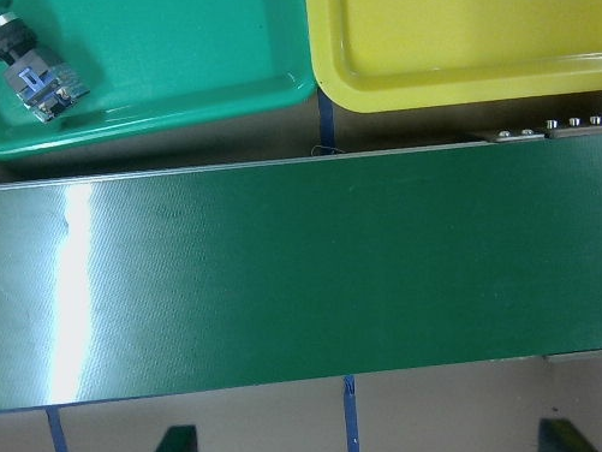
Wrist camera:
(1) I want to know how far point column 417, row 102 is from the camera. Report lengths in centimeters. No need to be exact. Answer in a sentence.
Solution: It's roughly 38 centimeters from the lens.
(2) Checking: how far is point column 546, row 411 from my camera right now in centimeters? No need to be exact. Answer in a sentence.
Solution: That's 47 centimeters.
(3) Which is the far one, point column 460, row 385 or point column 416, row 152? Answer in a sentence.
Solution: Point column 460, row 385 is further.
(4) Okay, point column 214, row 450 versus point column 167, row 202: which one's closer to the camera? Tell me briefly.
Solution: Looks like point column 167, row 202.
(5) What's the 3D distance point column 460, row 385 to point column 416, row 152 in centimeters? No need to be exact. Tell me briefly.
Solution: Estimated: 22 centimeters.
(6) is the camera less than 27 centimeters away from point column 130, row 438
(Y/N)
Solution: N
